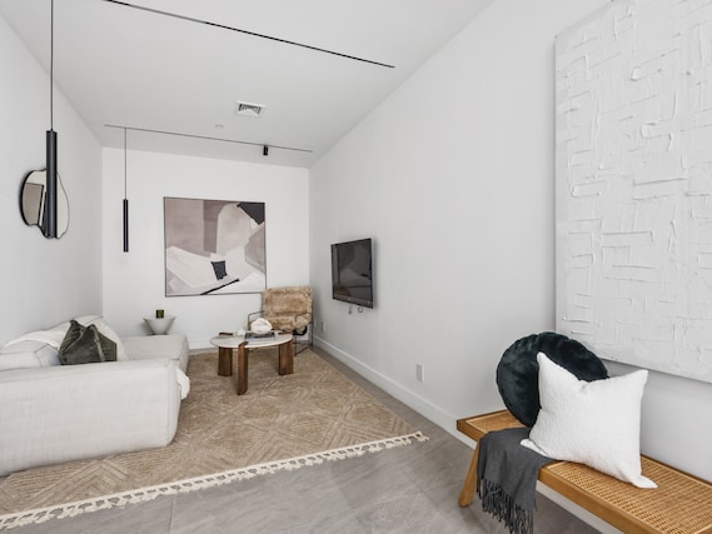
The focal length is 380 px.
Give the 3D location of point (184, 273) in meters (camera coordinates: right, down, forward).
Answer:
(-2.42, 0.09, 5.28)

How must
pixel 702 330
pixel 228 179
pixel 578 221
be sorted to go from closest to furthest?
pixel 702 330 < pixel 578 221 < pixel 228 179

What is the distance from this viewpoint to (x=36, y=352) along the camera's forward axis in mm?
2350

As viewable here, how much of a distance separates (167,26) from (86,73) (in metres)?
1.07

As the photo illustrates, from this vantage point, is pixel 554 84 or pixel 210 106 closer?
pixel 554 84

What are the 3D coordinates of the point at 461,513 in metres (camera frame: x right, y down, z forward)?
(0.50, 1.18, 1.84)

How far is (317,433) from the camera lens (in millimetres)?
2675

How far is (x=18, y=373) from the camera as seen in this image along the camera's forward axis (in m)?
2.18

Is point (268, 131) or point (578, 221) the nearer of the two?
point (578, 221)

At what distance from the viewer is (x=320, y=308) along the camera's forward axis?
5.37 meters

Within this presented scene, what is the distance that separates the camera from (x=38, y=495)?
6.28 feet

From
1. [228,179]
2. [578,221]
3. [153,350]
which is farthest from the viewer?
[228,179]

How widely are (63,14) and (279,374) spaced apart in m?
3.36

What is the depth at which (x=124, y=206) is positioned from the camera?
14.4ft

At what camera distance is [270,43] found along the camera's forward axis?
8.76 ft

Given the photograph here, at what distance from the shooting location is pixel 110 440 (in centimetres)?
228

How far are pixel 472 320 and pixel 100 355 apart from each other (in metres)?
2.53

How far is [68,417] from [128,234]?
3083 millimetres

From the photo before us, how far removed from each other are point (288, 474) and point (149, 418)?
38.4 inches

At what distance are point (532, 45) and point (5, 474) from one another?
3778mm

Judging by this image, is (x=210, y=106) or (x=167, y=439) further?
(x=210, y=106)

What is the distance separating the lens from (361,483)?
6.82ft

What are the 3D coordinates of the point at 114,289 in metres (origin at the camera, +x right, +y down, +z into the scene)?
(-3.20, 0.30, 4.94)
